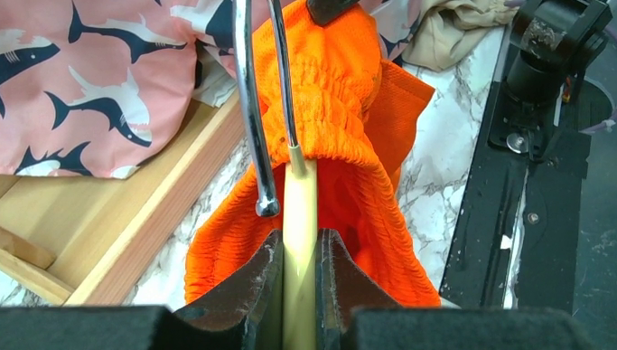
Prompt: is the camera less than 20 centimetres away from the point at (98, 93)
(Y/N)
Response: N

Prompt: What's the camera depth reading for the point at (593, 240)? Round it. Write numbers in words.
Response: thirty-nine centimetres

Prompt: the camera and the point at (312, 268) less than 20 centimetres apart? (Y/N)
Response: Y

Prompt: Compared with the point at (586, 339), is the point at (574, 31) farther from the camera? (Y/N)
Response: Y

